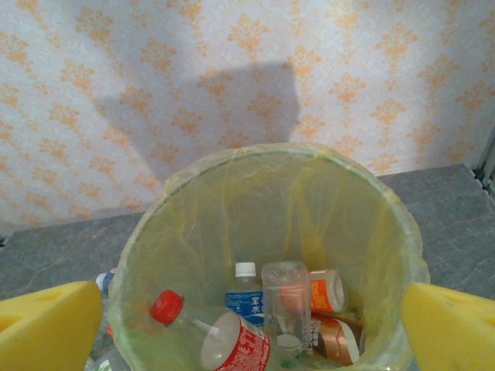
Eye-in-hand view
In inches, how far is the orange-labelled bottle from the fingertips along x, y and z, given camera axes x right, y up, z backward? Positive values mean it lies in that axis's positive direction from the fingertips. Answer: (4.1, -4.4, -12.5)
